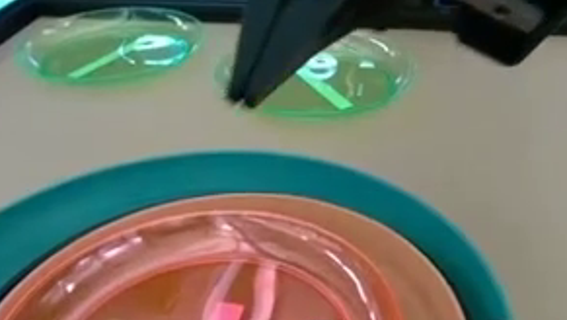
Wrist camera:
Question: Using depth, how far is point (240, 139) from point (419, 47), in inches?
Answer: About 8.1 inches

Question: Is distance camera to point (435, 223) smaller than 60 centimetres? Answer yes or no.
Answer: Yes

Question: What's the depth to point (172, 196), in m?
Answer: About 0.323 metres

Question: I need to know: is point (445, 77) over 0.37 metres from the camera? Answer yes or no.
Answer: Yes

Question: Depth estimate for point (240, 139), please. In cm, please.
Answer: About 43.8 centimetres

